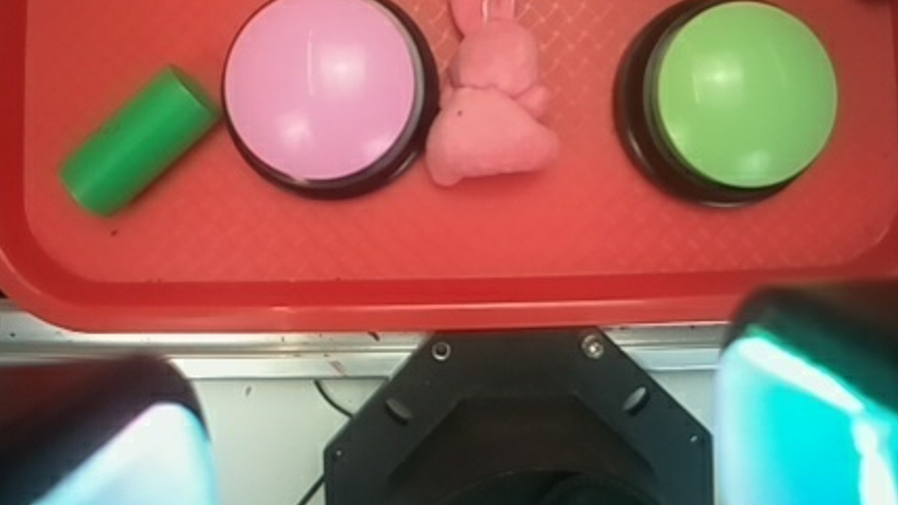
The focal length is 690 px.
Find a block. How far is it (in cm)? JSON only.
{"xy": [138, 140], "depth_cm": 25.6}
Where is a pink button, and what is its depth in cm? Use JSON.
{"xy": [331, 84], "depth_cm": 24.8}
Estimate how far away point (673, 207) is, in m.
0.289
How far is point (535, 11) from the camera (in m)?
0.292
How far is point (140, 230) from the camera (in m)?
0.283
